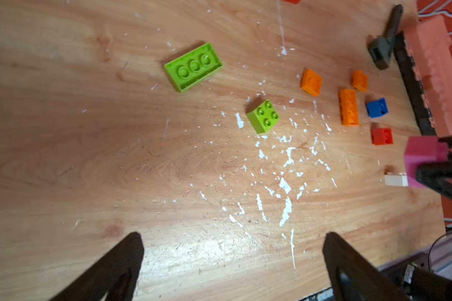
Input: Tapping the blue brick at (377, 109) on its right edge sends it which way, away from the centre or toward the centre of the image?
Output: toward the centre
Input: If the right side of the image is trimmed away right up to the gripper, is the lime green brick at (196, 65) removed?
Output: no
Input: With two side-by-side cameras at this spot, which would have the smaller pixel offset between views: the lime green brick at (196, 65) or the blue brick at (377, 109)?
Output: the blue brick
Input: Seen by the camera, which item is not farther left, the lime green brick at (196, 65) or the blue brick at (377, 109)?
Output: the blue brick
